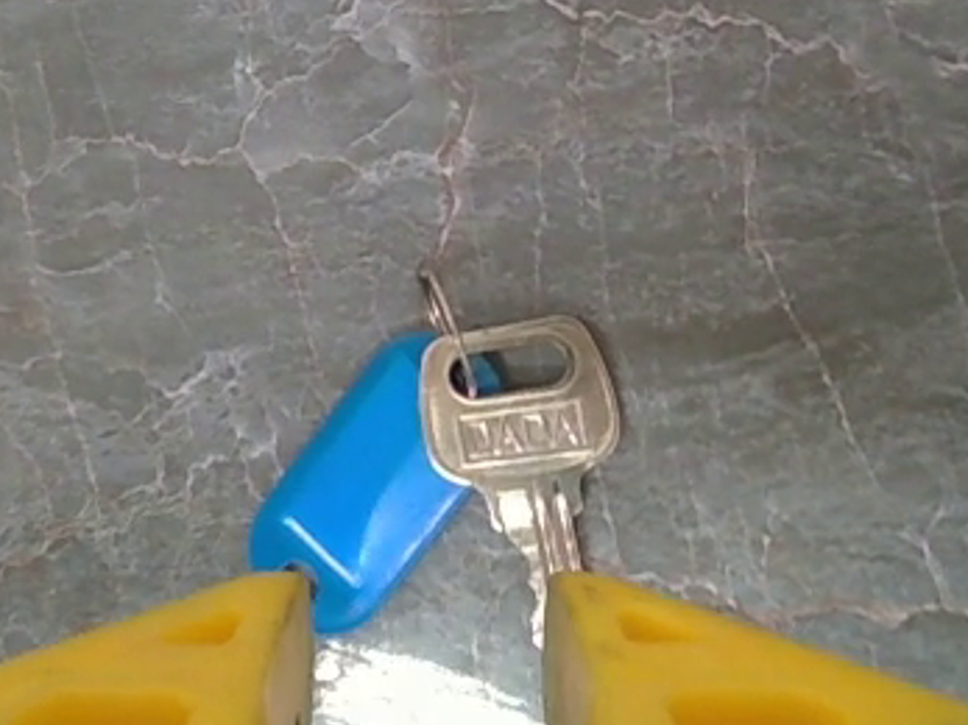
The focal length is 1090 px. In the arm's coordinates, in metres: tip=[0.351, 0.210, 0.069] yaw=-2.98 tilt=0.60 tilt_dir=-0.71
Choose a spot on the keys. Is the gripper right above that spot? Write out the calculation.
Keys: at (520, 422)
Going straight down, the gripper lands at: (585, 484)
Gap right in the image ~ -0.008 m
Gap up in the image ~ 0.007 m
Image right, in the arm's axes = (cos(yaw), sin(yaw)) = (cos(-2.98), sin(-2.98)) = (-0.987, -0.161)
Image up, in the arm's axes = (-sin(yaw), cos(yaw)) = (0.161, -0.987)
Move = gap right * image right + gap up * image up = -0.008 * (-0.987, -0.161) + 0.007 * (0.161, -0.987) = (0.009, -0.006) m
Target = tip + move = (0.351, 0.210) + (0.009, -0.006) = (0.360, 0.204) m
Distance to move = sqrt(0.009**2 + (-0.006)**2) = 0.011 m
Lined up (within 0.02 m)? 0.011 < 0.02, so yes
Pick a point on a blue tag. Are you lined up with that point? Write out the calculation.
Blue tag: at (361, 494)
Going straight down, the gripper lands at: (585, 484)
Gap right in the image ~ -0.029 m
Gap up in the image ~ -0.004 m
Image right, in the arm's axes = (cos(yaw), sin(yaw)) = (cos(-2.98), sin(-2.98)) = (-0.987, -0.161)
Image up, in the arm's axes = (-sin(yaw), cos(yaw)) = (0.161, -0.987)
Move = gap right * image right + gap up * image up = -0.029 * (-0.987, -0.161) + (-0.004) * (0.161, -0.987) = (0.028, 0.009) m
Target = tip + move = (0.351, 0.210) + (0.028, 0.009) = (0.379, 0.219) m
Distance to move = sqrt(0.028**2 + 0.009**2) = 0.029 m
Lined up (within 0.02 m)? 0.029 >= 0.02, so no
